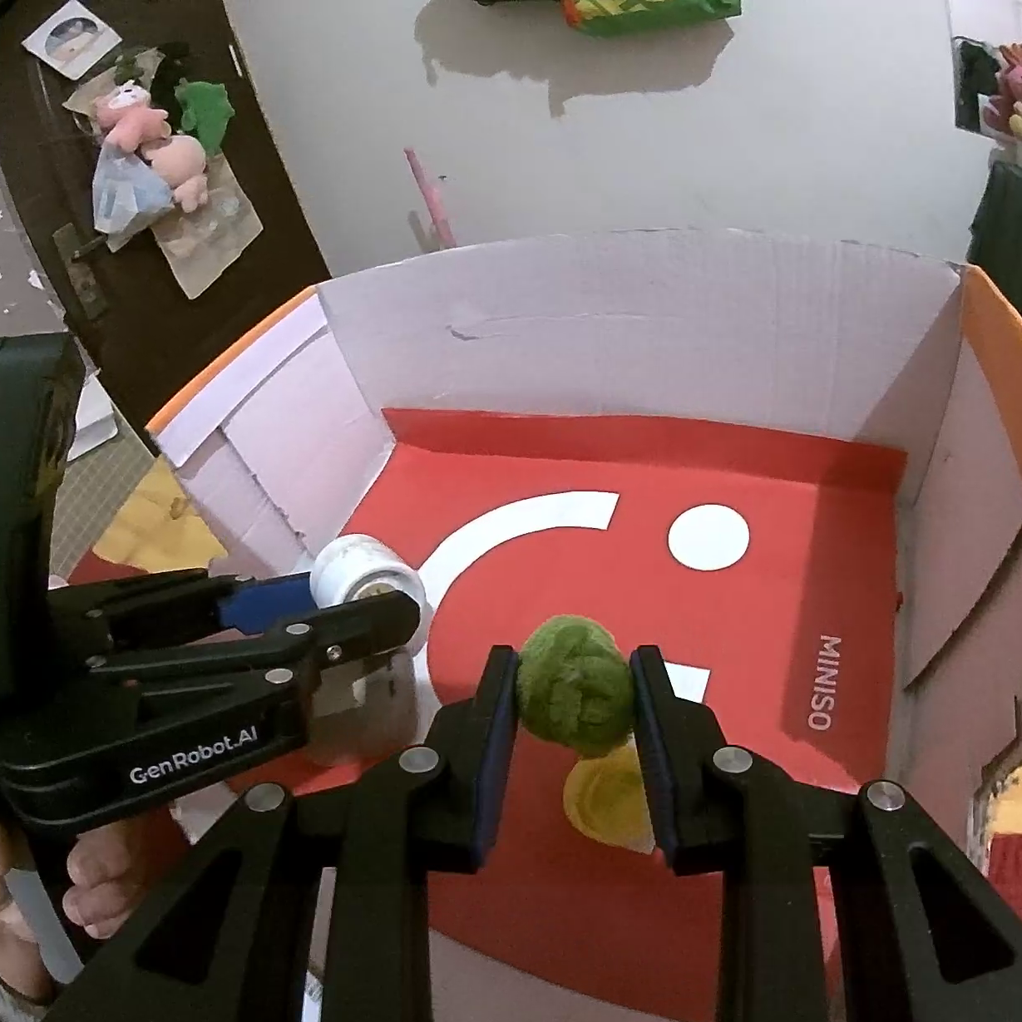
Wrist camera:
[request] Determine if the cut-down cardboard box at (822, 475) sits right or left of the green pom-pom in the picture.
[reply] right
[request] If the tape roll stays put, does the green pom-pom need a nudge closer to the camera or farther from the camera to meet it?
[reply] farther
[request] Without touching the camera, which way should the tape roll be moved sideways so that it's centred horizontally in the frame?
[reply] right
